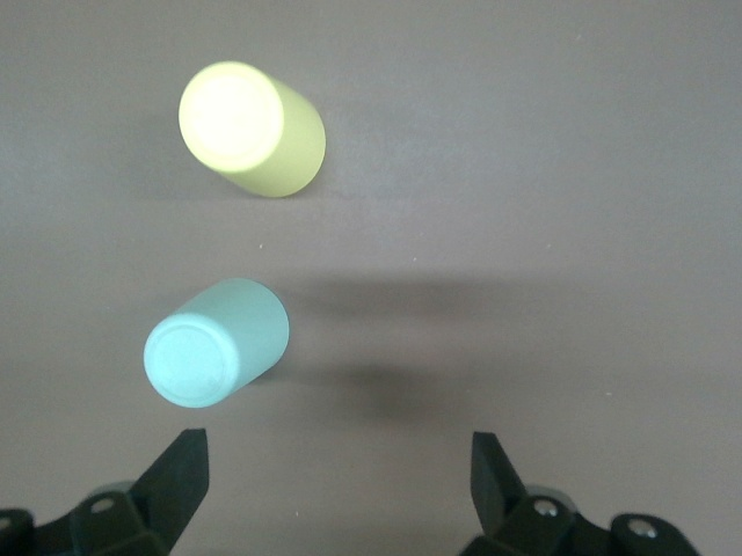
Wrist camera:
Operator: With pixel rows counted downward from the top edge, which has the larger row number, the yellow cup at x=249, y=129 or the green cup at x=215, y=343?
Robot: the green cup
Operator: Would turning the camera right swing it toward or away from the yellow cup at x=249, y=129?
Robot: away from
Operator: If the camera had to face the green cup at x=215, y=343 squarely, which way would it rotate, right or left?
Robot: left
